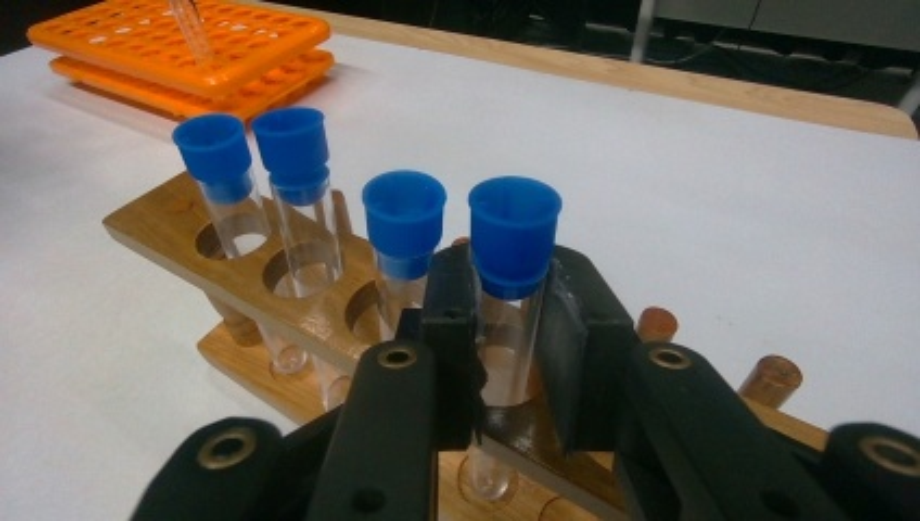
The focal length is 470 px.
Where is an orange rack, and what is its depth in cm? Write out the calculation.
Position in the image: (120, 42)
Opposite edges: (58, 54), (330, 62)
Span in pixels = √((330 - 58)² + (62 - 54)²) = 272 px
Physical span ≈ 22.1 cm
Depth = focal length · physical span / span in pixels = 470 · 22.1 / 272 = 38.2 cm
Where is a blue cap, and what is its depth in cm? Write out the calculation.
Position in the image: (515, 205)
Opposite edges: (515, 176), (515, 298)
Span in pixels = 298 - 176 = 122 px
Physical span ≈ 1.9 cm
Depth = focal length · physical span / span in pixels = 470 · 1.9 / 122 = 7.3 cm
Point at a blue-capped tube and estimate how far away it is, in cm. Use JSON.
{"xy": [209, 137], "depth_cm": 11.8}
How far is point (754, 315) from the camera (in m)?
0.216
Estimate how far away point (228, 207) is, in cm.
12.4
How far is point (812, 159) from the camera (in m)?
0.298
